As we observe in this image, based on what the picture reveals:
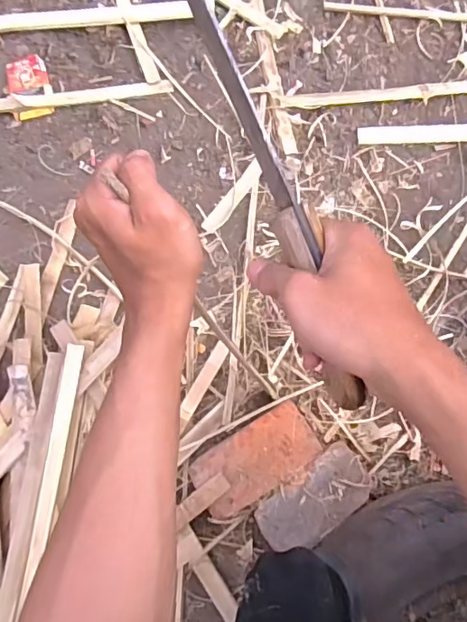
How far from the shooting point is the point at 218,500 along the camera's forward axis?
2.416 feet

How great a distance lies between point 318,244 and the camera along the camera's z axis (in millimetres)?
322

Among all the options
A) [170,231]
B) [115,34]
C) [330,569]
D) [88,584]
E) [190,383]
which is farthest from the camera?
[115,34]

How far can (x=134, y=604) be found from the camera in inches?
11.61

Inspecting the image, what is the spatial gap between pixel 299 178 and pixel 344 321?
58.6 centimetres

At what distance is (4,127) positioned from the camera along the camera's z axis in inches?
34.61

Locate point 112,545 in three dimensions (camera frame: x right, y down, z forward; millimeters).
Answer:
(-64, 125, 299)

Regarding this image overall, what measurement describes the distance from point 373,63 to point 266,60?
18.5cm

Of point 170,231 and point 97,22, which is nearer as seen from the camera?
point 170,231

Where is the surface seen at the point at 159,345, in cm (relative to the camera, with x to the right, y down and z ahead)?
(-4.7, 2.1, 34.3)

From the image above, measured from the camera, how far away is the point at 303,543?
0.709 meters

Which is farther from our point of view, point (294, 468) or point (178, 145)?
point (178, 145)

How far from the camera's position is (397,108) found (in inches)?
32.87

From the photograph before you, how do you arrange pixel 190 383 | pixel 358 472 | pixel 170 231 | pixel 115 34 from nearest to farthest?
pixel 170 231, pixel 358 472, pixel 190 383, pixel 115 34

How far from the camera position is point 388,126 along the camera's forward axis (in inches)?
32.74

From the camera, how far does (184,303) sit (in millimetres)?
355

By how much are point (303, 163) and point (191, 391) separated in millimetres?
398

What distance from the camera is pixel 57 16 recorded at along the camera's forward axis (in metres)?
0.901

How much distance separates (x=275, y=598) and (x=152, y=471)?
0.221m

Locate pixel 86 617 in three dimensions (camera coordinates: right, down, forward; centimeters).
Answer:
(-7.3, 15.3, 28.4)

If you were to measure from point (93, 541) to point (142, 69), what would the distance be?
2.581 ft

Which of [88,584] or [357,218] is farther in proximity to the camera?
[357,218]

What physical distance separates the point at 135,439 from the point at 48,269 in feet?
1.897
